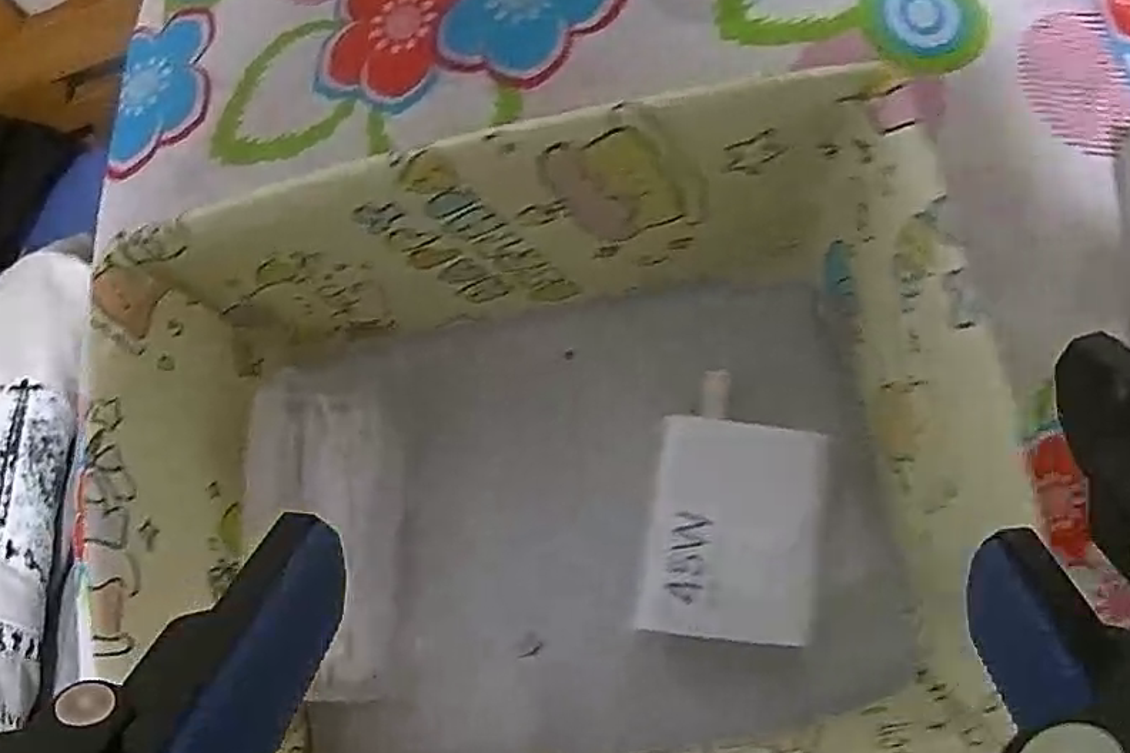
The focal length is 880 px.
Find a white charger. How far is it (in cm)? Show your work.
Location: (739, 491)
Opposite edges: (720, 639), (749, 424)
Span in pixels = sqrt((749 - 720)^2 + (639 - 424)^2) = 217 px
Real span: about 5.5 cm
Distance = focal length * real span / span in pixels = 880 * 5.5 / 217 = 22.3 cm
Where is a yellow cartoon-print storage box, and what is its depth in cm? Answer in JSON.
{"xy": [795, 176], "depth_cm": 21.0}
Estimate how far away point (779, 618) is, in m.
0.204
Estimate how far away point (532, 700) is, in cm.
22.9
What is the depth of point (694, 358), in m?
0.259
